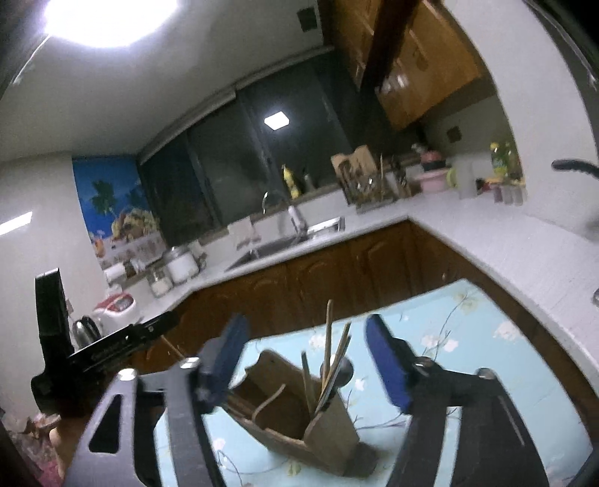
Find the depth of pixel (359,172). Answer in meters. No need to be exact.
1.42 m
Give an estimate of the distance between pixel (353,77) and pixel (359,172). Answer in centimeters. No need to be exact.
85 cm
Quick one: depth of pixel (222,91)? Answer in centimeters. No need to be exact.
161 cm
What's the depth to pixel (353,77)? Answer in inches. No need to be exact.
54 in
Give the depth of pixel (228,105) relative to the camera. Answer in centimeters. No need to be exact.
170 cm
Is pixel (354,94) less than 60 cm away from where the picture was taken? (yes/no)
No
